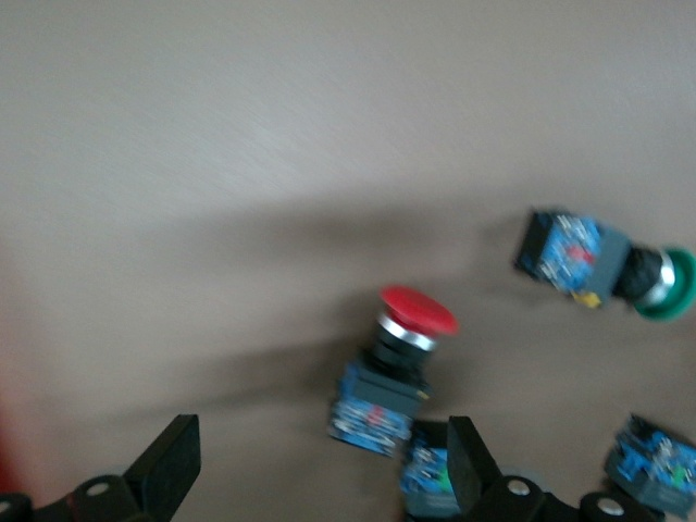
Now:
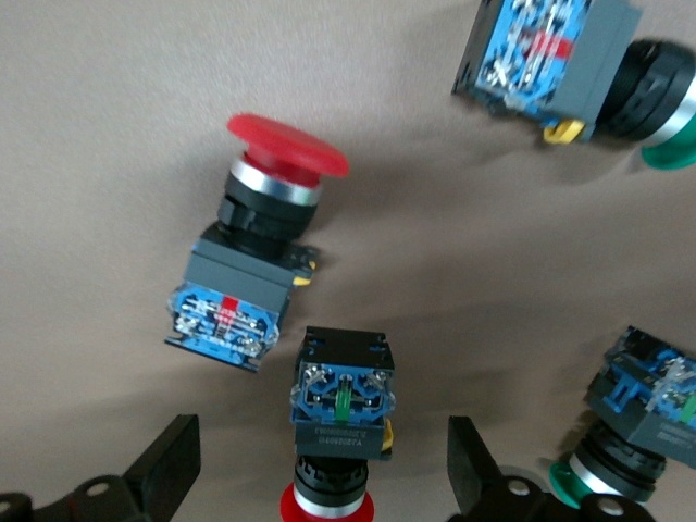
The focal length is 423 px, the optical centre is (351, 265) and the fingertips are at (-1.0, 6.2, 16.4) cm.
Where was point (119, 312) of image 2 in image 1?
[287, 411]
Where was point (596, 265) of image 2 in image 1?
[606, 373]
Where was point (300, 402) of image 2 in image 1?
[417, 477]
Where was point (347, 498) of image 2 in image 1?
out of view
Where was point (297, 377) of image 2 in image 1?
[411, 458]
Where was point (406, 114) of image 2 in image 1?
[480, 277]
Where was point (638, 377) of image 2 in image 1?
[641, 453]
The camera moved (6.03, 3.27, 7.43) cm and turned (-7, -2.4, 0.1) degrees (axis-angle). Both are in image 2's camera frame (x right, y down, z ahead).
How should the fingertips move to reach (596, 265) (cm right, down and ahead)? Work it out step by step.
In image 1: (606, 373)
Lens distortion: small
With the camera's turn undone = (606, 373) rotated by (7, 2.4, -0.1) degrees = (625, 321)
Disparity in y = 321 - 265 = 56 px
Pixels from centre = 321 - 265 = 56 px
Depth = (focal length * move down - pixels from centre * move ahead) / disparity = (423 * 3.27 - 56 * 7.43) / 56 = (1383.21 - 416.08) / 56 = 967.13 / 56 = 17.3 cm
Right of the camera = (x - centre x) * depth / focal length = (596 - 351) * 17.3 / 423 = 10.0 cm
Down from the camera = (y - centre y) * depth / focal length = (265 - 265) * 17.3 / 423 = 0.0 cm
From the fingertips = (right, down, depth) - fingertips = (10.0, 0.0, 17.3) - (-1.0, 6.2, 16.4) = (11.0, -6.2, 0.9) cm
Between the fingers? no
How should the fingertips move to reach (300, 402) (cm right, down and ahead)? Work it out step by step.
In image 1: (417, 477)
Lens distortion: small
With the camera's turn undone = (417, 477) rotated by (7, 2.4, -0.1) degrees = (432, 417)
Disparity in x = 432 - 300 = 132 px
Pixels from centre = 432 - 351 = 81 px
Depth = (focal length * move right - pixels from centre * move ahead) / disparity = (423 * 6.03 - 81 * 7.43) / 132 = (2550.69 - 601.83) / 132 = 1948.86 / 132 = 14.8 cm
Right of the camera = (x - centre x) * depth / focal length = (300 - 351) * 14.8 / 423 = -1.8 cm
Down from the camera = (y - centre y) * depth / focal length = (402 - 265) * 14.8 / 423 = 4.8 cm
From the fingertips = (right, down, depth) - fingertips = (-1.8, 4.8, 14.8) - (-1.0, 6.2, 16.4) = (-0.8, -1.4, -1.6) cm
Between the fingers? maybe
